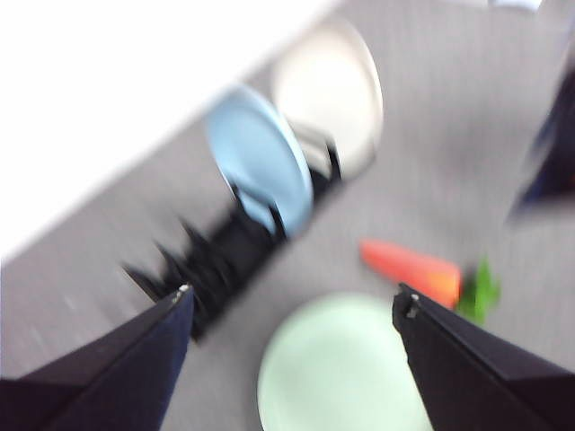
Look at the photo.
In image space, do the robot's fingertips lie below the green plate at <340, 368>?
no
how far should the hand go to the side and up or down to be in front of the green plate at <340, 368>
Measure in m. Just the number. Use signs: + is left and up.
(-0.054, -0.262)
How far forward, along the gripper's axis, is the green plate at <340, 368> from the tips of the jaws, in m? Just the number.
0.269
